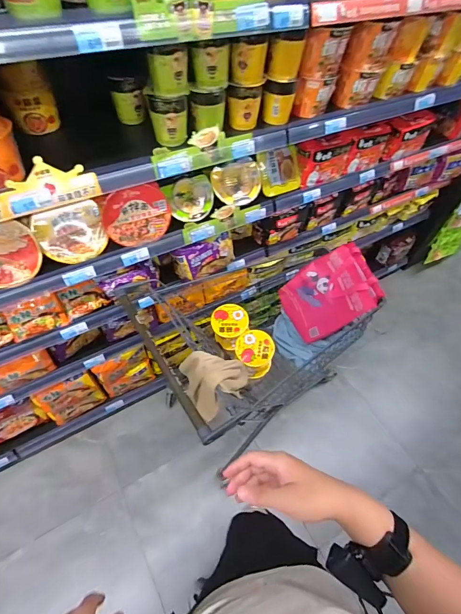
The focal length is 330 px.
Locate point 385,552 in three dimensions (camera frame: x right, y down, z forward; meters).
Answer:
(0.175, 0.276, 0.369)

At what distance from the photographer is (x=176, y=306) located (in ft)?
4.261

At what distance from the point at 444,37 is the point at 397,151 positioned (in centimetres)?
37.1

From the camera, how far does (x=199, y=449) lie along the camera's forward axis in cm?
147.3

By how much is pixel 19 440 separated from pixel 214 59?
1545 mm

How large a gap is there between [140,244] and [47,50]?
0.495 meters

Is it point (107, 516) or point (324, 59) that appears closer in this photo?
point (324, 59)

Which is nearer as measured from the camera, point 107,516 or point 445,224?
point 107,516

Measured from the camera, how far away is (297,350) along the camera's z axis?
1338 mm

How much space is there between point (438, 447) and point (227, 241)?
1.435 meters

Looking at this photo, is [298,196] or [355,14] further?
[298,196]

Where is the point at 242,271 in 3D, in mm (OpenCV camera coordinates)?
(55, -151, 1398)

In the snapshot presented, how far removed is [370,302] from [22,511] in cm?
165.8

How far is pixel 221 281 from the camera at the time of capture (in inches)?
53.26

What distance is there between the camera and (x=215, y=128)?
83.9cm

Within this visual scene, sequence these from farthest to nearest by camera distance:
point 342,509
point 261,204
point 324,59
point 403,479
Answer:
point 403,479, point 261,204, point 324,59, point 342,509

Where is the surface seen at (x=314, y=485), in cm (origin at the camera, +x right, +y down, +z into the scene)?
(10.4, 22.0, 40.4)

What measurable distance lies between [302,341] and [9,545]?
4.772 feet

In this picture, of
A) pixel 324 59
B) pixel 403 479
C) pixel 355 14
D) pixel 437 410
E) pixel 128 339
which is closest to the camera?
pixel 355 14

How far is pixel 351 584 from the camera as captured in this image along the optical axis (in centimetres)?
37.9

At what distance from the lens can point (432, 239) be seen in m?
2.079

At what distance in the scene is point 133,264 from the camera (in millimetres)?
1012

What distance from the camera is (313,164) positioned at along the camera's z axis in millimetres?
1134
